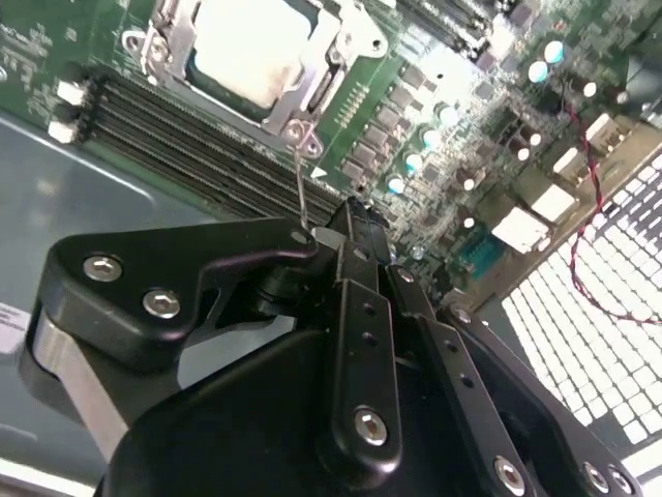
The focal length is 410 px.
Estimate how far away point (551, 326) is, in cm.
17.3
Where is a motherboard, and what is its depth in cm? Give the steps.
Position in the image: (456, 114)
Opposite edges: (85, 150), (653, 150)
Apparent size = 653 - 85 = 568 px
Actual size ≈ 26.2 cm
Distance = focal length · actual size / apparent size = 410 · 26.2 / 568 = 18.9 cm
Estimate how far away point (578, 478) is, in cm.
7.5
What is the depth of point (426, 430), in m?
0.075
